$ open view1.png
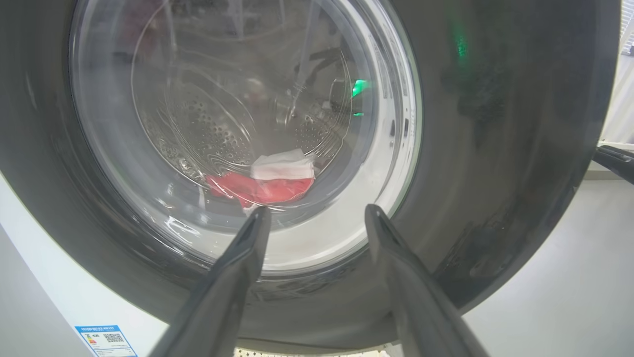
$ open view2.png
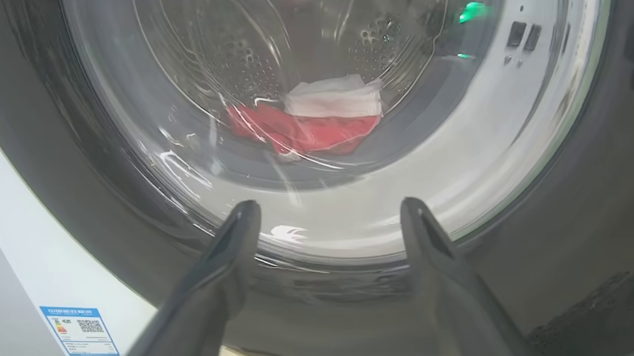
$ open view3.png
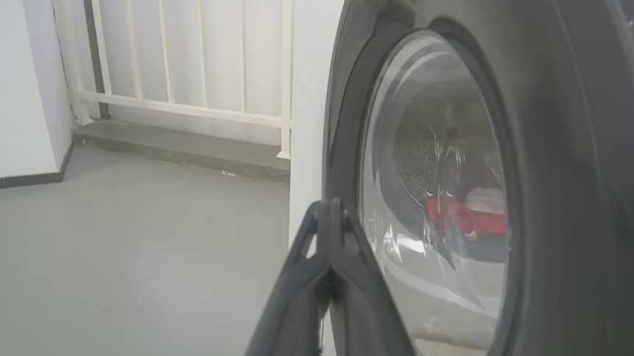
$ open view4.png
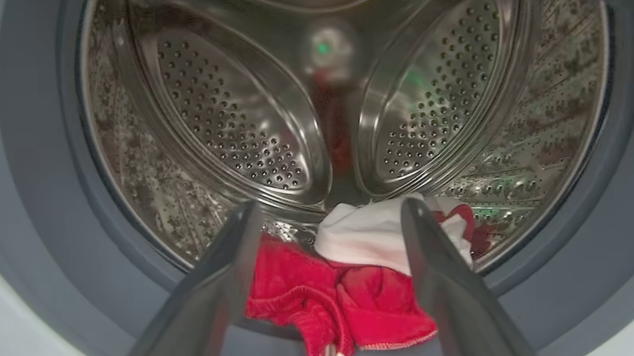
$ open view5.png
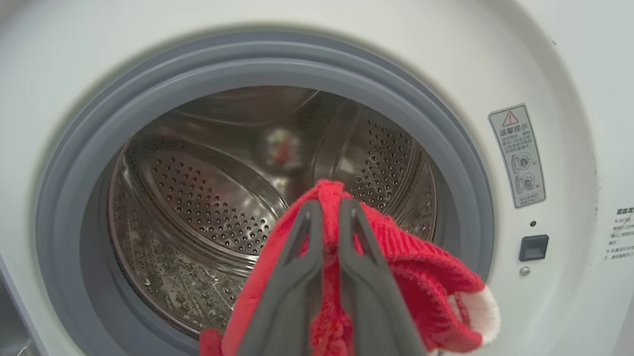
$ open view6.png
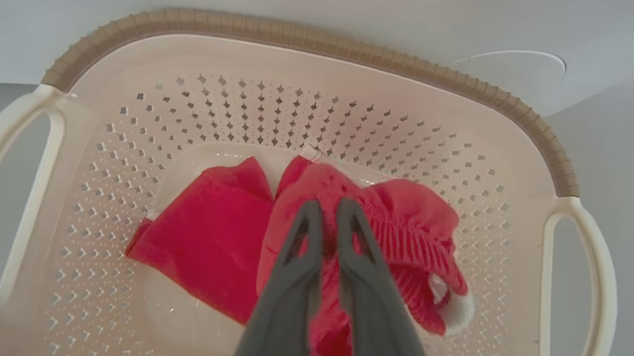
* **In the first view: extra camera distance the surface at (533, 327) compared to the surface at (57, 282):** 24 centimeters.
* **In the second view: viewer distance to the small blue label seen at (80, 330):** 45 centimeters.
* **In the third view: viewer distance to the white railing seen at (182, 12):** 116 centimeters.
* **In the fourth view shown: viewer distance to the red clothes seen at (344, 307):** 27 centimeters.
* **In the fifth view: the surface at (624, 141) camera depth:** 21 centimeters.
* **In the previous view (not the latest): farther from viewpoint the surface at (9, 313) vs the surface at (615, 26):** The surface at (9, 313).
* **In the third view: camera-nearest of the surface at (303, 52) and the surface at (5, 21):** The surface at (303, 52).
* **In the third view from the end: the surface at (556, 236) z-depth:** 22 centimeters.
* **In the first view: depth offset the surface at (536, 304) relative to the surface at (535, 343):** 9 centimeters.
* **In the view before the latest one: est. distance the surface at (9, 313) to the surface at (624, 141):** 42 centimeters.
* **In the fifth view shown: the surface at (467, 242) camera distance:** 26 centimeters.
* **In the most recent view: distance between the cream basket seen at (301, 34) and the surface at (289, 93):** 5 centimeters.
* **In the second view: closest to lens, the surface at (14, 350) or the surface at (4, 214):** The surface at (4, 214).
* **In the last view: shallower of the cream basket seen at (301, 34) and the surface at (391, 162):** The cream basket seen at (301, 34).
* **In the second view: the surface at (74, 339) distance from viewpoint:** 46 centimeters.
